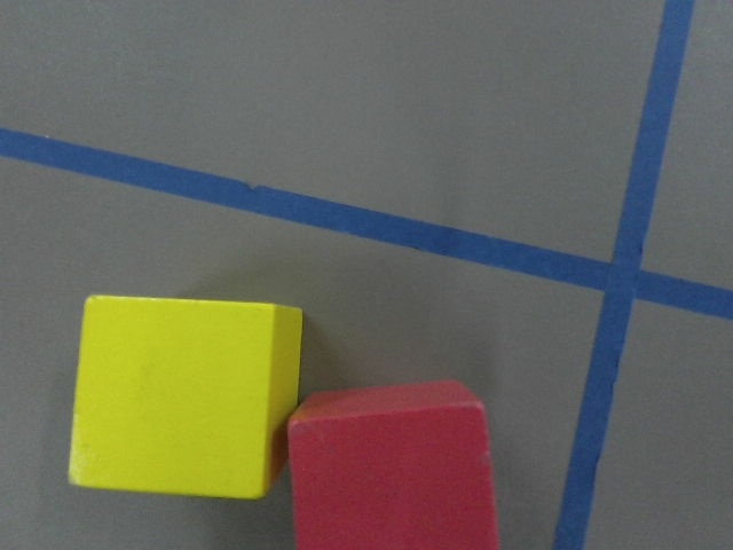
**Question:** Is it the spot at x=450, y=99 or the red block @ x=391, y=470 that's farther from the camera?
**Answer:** the spot at x=450, y=99

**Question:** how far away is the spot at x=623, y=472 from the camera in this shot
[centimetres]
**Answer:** approx. 17.4 cm

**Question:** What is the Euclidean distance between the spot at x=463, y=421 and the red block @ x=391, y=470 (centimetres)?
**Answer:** approx. 2.1 cm

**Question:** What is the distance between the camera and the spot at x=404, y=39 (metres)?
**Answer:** approx. 0.183 m

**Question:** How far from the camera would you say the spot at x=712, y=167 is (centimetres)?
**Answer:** approx. 17.8 cm

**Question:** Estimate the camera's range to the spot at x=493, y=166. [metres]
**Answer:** approx. 0.180 m

